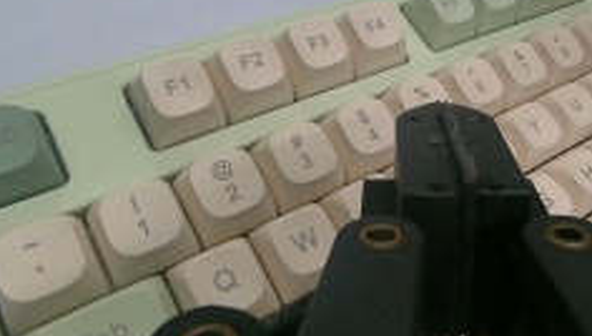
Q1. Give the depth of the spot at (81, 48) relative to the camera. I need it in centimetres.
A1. approx. 18.1 cm

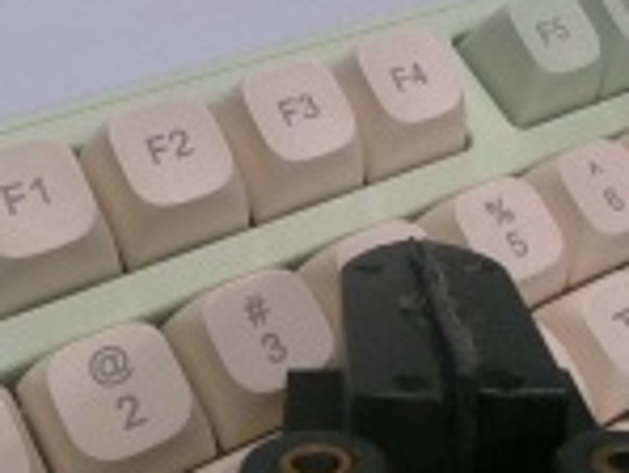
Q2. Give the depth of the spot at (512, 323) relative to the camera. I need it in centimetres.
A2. approx. 8.2 cm

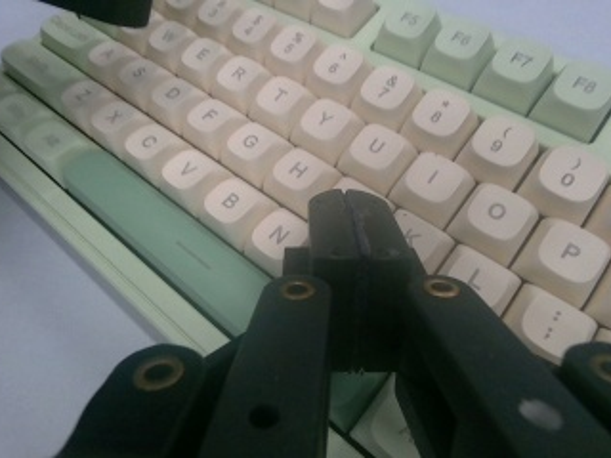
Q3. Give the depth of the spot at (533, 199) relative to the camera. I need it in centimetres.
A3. approx. 10.7 cm

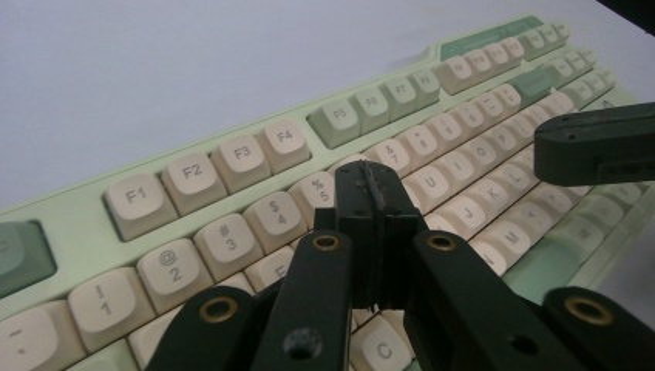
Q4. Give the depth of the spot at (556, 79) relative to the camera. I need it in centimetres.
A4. approx. 21.2 cm

